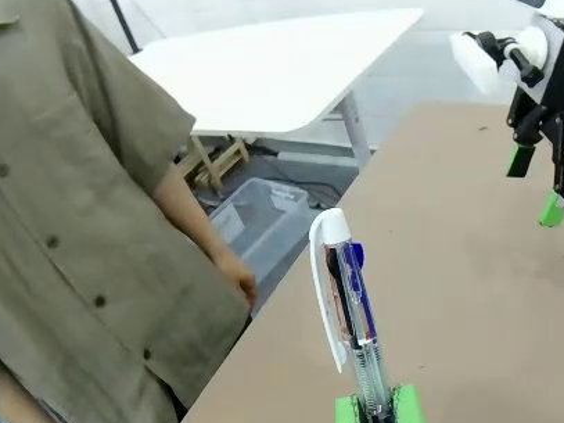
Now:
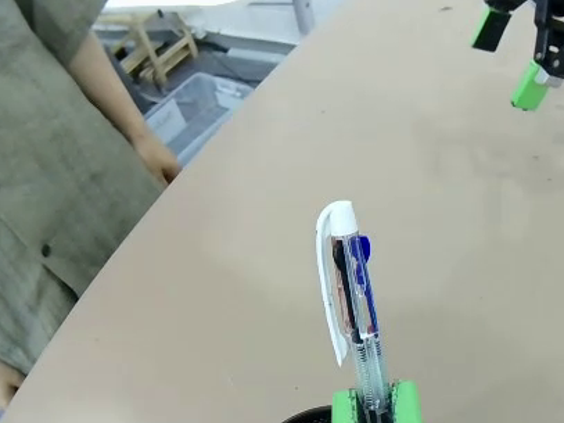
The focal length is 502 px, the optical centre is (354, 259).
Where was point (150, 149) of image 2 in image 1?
[227, 263]
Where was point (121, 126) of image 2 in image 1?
[203, 246]
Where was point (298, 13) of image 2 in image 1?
[348, 126]
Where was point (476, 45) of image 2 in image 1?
[509, 174]
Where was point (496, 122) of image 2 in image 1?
[527, 230]
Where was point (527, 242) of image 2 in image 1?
[557, 330]
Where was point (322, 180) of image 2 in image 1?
[388, 292]
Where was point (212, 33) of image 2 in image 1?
[261, 138]
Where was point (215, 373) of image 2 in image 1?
out of view
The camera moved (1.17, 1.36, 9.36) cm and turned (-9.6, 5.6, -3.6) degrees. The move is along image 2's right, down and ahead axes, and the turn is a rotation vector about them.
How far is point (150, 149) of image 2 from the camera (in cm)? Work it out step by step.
Match in image 1: (227, 263)
Lens distortion: too large to triangulate
Estimated depth ≈ 59.6 cm
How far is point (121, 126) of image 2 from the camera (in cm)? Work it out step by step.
Match in image 1: (203, 246)
Lens distortion: too large to triangulate
Estimated depth ≈ 56.8 cm
